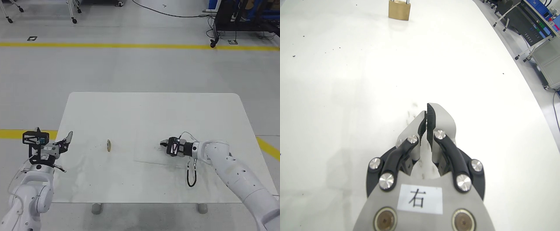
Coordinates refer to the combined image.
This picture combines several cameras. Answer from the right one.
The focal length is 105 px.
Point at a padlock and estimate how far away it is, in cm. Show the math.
Pixel: (399, 10)
Edges: (388, 9), (410, 10)
Size in pixels = sqrt((410 - 388)^2 + (10 - 9)^2) = 22 px
Actual size: about 4.5 cm
Distance from the camera = focal length * actual size / size in pixels = 105 * 4.5 / 22 = 21.5 cm
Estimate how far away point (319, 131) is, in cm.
11.1
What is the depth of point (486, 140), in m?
0.174
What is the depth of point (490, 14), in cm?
274.8
